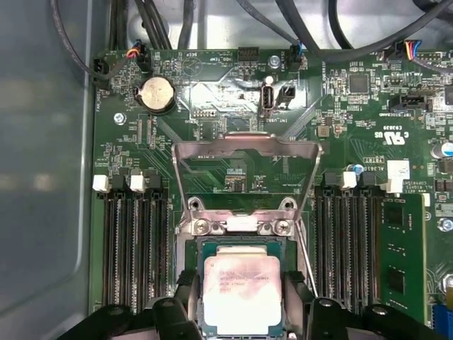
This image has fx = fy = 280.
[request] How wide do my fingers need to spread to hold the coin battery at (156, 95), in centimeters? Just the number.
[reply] 2.2
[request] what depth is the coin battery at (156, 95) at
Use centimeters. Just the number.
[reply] 16.5
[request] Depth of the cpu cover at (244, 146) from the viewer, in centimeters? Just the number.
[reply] 16.7
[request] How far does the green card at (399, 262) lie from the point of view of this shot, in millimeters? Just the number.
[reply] 143
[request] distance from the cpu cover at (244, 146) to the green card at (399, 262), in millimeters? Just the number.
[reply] 102
